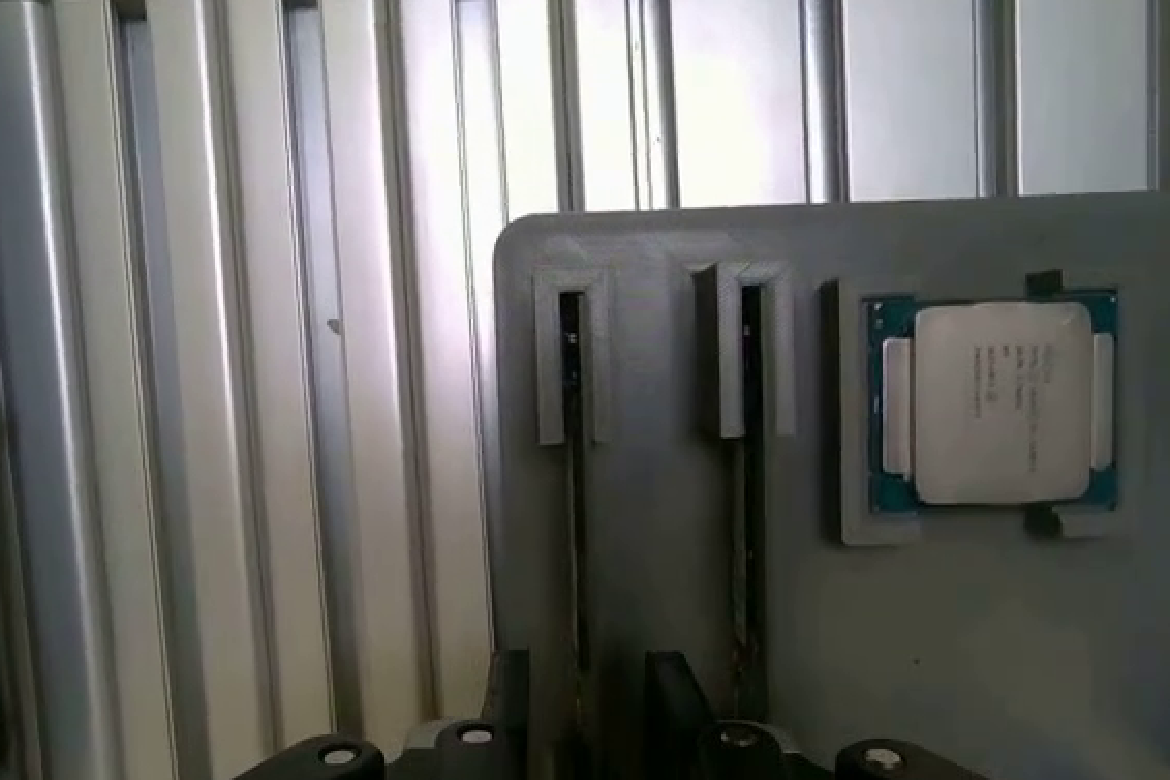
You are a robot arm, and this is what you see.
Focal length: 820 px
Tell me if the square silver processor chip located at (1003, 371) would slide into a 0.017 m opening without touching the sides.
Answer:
nope
